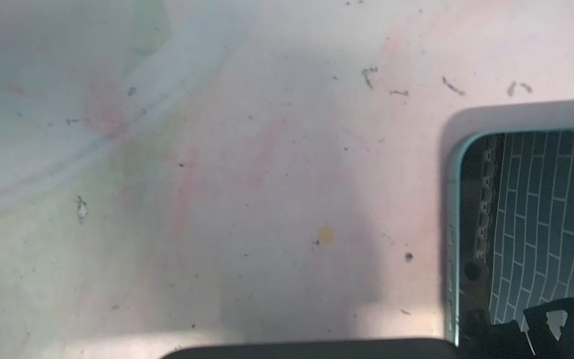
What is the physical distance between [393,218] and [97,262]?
0.106 m

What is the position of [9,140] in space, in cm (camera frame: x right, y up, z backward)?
(-9.1, 1.2, -11.3)

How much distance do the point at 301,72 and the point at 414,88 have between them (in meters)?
0.040

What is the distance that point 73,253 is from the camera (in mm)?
115

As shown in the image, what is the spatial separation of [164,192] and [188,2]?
0.195 ft

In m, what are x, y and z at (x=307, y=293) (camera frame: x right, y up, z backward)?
(0.008, -0.039, -0.114)

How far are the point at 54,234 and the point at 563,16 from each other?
0.630 ft

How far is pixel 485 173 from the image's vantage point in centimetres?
10.5

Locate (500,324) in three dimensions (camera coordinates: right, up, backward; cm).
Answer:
(8.0, -5.0, -10.9)

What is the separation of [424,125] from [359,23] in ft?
0.132

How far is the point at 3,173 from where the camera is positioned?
4.48 inches

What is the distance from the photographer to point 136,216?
0.374 feet

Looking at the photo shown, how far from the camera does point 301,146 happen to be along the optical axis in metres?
0.113

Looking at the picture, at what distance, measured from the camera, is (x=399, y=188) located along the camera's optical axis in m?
0.113

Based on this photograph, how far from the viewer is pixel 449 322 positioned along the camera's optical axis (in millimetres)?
115

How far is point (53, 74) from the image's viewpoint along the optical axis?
0.113 m

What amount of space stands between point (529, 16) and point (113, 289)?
0.566ft

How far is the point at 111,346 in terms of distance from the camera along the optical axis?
0.115 meters
